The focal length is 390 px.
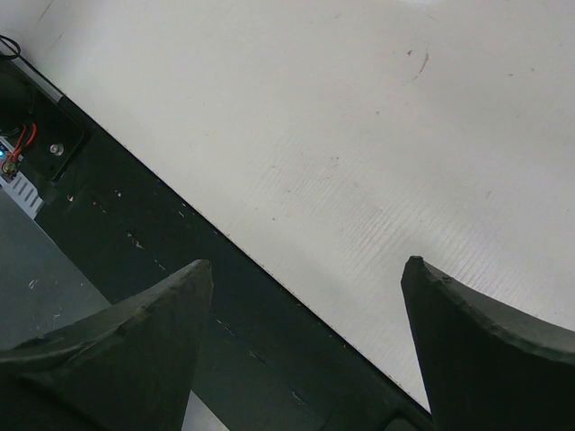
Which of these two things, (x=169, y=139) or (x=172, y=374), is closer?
(x=172, y=374)

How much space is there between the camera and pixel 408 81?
33.5cm

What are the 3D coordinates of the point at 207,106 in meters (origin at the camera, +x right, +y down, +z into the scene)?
(-0.080, -0.109, 0.392)

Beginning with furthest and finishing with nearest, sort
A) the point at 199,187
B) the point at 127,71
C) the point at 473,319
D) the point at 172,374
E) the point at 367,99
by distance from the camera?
the point at 127,71 → the point at 199,187 → the point at 367,99 → the point at 172,374 → the point at 473,319

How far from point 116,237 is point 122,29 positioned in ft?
0.751

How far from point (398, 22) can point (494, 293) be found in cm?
24.9

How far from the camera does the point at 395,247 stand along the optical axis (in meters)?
0.323

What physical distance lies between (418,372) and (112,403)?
0.284 meters

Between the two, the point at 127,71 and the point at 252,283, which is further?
the point at 127,71

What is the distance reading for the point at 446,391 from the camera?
0.331ft

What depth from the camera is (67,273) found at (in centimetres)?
42.1

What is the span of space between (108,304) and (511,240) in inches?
15.00

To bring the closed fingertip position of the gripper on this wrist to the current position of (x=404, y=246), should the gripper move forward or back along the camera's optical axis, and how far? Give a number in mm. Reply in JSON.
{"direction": "forward", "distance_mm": 172}

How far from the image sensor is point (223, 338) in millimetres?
361

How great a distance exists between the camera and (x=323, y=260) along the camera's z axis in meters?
0.340

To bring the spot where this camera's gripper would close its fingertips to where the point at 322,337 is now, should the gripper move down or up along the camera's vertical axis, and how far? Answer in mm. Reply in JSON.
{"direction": "down", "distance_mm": 86}

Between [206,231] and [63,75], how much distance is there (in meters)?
0.258

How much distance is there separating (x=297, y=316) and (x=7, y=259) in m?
0.341

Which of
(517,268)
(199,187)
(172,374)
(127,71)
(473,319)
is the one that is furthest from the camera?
(127,71)

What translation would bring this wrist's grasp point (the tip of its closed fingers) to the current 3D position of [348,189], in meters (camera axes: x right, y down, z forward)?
(0.046, -0.042, 0.192)

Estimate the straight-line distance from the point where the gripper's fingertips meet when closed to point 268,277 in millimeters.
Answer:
210

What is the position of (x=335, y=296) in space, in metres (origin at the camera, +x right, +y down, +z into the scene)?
(0.042, 0.070, 0.334)

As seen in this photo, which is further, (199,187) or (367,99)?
(199,187)

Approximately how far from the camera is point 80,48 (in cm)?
45.0

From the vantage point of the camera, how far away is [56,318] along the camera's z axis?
419 millimetres

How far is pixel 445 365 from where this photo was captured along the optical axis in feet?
0.337

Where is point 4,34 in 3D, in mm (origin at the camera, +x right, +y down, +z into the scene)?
(-342, -219, 488)
